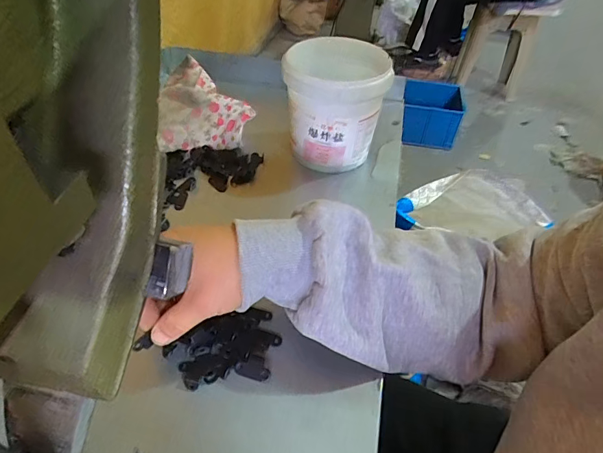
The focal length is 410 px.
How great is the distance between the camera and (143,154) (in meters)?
0.134

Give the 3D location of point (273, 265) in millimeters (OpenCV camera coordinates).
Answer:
(-20, 28, 285)

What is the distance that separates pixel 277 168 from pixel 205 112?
4.61 inches

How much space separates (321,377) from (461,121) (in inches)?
75.89

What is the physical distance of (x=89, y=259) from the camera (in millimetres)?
136

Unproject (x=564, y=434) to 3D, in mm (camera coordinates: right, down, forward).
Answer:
(163, 129, 252)

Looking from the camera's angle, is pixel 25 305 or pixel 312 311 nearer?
pixel 25 305

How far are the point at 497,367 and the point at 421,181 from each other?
1.823m

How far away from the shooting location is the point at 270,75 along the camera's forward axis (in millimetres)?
647

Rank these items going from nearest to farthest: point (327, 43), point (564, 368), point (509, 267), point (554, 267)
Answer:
point (564, 368) → point (554, 267) → point (509, 267) → point (327, 43)

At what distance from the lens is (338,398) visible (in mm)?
311

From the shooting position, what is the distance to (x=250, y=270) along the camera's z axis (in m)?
0.280

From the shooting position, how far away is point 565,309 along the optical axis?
0.274 meters

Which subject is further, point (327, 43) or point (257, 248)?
point (327, 43)

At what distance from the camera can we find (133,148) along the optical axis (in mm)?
130

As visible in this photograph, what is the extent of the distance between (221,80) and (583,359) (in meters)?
0.615

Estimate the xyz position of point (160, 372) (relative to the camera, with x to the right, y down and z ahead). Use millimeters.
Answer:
(-110, 114, 317)

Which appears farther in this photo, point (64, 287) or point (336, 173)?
point (336, 173)

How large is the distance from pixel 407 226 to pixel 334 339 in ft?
1.562

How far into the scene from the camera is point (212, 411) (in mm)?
301

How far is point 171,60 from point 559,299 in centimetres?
63.3

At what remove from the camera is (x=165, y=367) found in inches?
12.57

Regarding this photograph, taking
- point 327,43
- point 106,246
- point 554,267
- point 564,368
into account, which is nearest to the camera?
point 106,246
